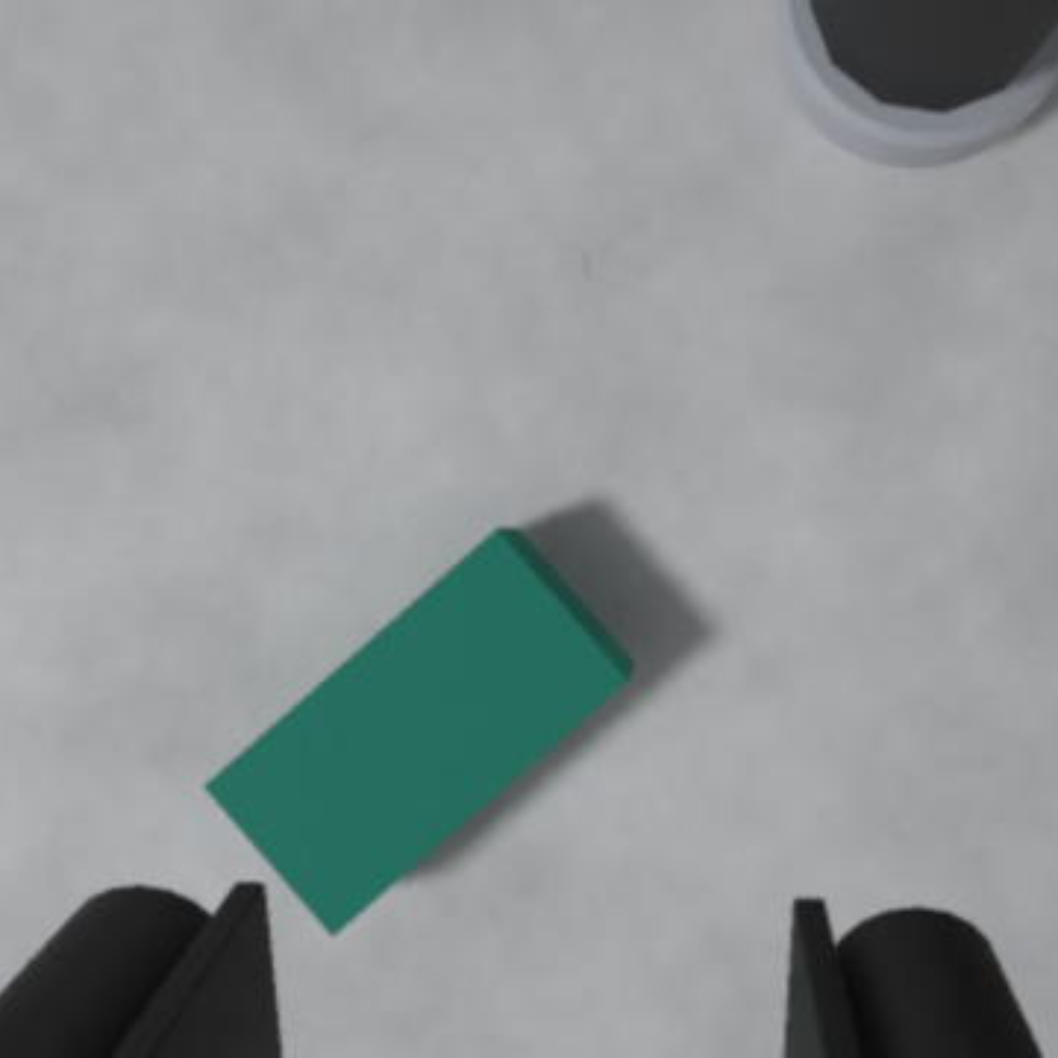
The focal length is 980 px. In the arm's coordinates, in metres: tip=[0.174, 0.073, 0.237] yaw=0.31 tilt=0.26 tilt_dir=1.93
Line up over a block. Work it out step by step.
Block: at (421, 727)
Where the gripper would land: (643, 644)
Error right in the image ≈ -0.061 m
Error up in the image ≈ -0.021 m
Image right, in the arm's axes = (cos(yaw), sin(yaw)) = (cos(0.31), sin(0.31)) = (0.952, 0.305)
Image up, in the arm's axes = (-sin(yaw), cos(yaw)) = (-0.305, 0.952)
Move = error right × image right + error up × image up = -0.061 × (0.952, 0.305) + (-0.021) × (-0.305, 0.952) = (-0.052, -0.039) m
New position = tip + move = (0.174, 0.073) + (-0.052, -0.039) = (0.122, 0.034) m
Length of the move = √((-0.052)² + (-0.039)²) = 0.065 m
Lined up to begin with (within 0.02 m)? 0.065 ≥ 0.02, so no
